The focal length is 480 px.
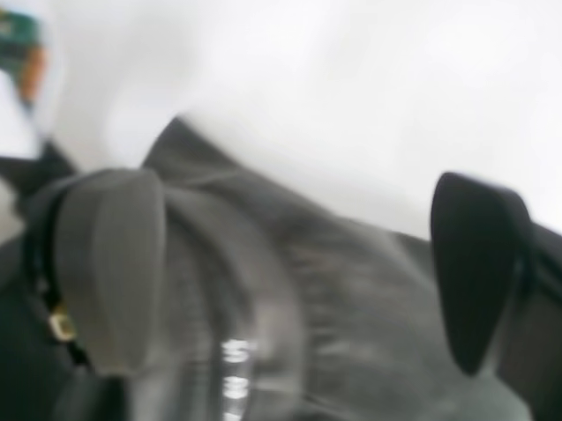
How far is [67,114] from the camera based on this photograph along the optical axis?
276mm

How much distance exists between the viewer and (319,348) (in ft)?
0.84

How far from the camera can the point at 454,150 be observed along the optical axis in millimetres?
294

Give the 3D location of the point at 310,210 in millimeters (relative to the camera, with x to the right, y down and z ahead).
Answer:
(17, 0, 277)

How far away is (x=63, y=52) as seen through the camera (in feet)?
0.93

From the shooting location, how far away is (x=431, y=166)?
0.951 feet

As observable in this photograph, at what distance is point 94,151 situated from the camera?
27.3 centimetres

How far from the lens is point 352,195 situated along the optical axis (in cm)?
28.2

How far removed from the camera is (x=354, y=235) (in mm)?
275

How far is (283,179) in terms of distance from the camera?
11.02 inches
